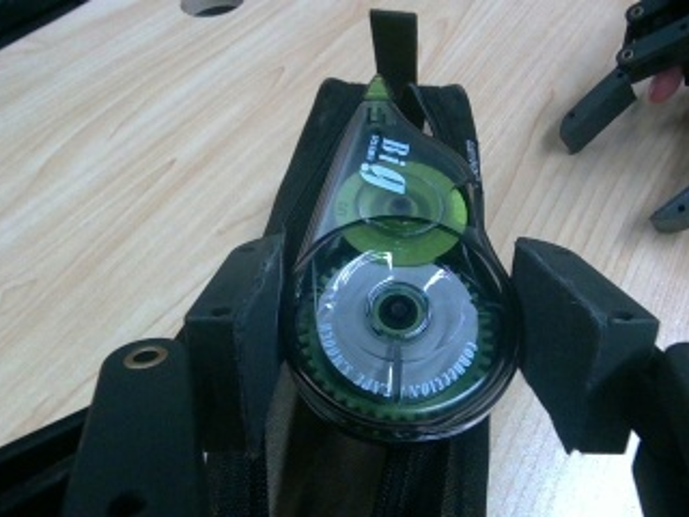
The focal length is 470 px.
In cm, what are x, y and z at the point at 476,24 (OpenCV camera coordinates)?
(9.2, -16.2, 32.0)

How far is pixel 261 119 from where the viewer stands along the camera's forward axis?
0.276 m

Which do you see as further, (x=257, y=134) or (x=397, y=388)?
(x=257, y=134)

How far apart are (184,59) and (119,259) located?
16.3 centimetres

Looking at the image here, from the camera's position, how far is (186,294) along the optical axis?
21.0cm

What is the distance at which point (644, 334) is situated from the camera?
0.226 ft

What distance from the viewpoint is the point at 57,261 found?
225mm

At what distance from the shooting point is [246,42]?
0.322 meters

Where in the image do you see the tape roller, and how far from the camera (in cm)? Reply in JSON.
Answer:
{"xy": [395, 298], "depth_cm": 8.8}

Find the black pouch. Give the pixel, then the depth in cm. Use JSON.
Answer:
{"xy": [438, 119], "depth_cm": 16.9}

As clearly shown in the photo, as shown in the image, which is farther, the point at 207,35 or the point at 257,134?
the point at 207,35

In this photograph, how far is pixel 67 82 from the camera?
1.008ft

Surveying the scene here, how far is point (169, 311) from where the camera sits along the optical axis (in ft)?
0.677

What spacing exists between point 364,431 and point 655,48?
232mm

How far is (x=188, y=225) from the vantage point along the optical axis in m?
0.233

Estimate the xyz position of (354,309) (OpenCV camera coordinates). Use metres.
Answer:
(0.002, 0.010, 0.088)

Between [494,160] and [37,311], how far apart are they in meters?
0.233

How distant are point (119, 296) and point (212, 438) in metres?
0.160

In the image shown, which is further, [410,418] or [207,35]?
[207,35]
